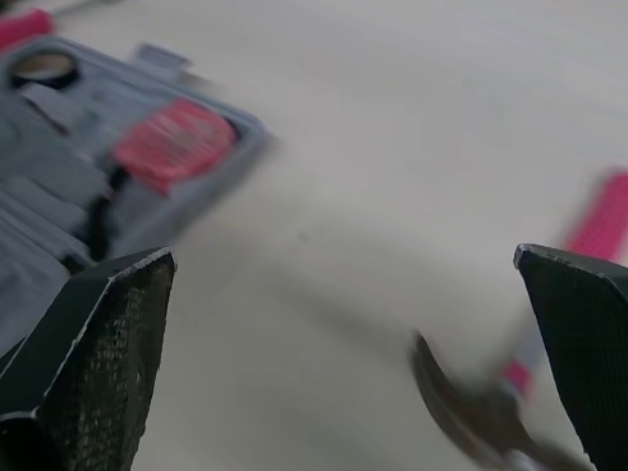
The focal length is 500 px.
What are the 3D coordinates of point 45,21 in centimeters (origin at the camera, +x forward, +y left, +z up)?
(38.1, 21.1, 16.8)

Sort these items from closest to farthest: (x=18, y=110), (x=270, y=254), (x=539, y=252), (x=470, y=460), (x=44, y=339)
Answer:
(x=44, y=339), (x=539, y=252), (x=470, y=460), (x=270, y=254), (x=18, y=110)

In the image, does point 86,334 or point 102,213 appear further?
point 102,213

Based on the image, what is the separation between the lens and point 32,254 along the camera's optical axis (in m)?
0.217

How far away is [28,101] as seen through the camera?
308 mm

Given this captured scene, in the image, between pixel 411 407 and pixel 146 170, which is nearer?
pixel 411 407

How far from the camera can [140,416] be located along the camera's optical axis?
3.05 inches

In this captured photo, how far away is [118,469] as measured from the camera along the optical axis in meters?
0.069

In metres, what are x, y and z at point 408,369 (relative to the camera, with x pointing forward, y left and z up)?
(0.192, -0.036, -0.051)

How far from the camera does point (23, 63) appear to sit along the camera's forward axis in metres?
0.326

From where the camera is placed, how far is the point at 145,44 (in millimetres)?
359

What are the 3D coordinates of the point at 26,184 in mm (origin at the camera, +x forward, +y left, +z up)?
(245, 145, 25)

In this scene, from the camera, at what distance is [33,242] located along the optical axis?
0.220 meters

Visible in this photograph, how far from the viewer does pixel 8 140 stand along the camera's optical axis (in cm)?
28.5

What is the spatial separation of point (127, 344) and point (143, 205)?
184mm

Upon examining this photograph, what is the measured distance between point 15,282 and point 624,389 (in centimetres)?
22.1

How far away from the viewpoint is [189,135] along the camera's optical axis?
0.269 metres

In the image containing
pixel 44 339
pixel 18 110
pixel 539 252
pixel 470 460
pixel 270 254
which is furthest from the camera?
pixel 18 110

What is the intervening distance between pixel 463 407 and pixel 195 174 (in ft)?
0.539

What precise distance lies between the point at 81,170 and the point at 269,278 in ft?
0.409

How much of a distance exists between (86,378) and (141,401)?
19 millimetres

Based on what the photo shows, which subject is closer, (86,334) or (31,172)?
(86,334)

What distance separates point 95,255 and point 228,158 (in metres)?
0.085
